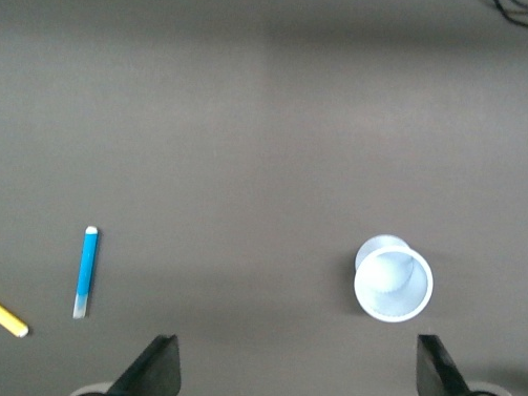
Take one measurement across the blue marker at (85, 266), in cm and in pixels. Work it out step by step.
Actual size ≈ 14.0 cm
Endpoints: (78, 317), (92, 225)
Apparent size = √((92 - 78)² + (317 - 225)²) = 93 px
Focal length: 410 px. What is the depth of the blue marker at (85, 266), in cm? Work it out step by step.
Distance from the camera = focal length · actual size / apparent size = 410 · 14.0 / 93 = 61.7 cm
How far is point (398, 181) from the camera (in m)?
0.56
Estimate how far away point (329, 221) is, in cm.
56.5
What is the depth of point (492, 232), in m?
0.56
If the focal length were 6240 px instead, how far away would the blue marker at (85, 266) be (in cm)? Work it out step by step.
Distance from the camera = focal length · actual size / apparent size = 6240 · 14.0 / 93 = 939.4 cm
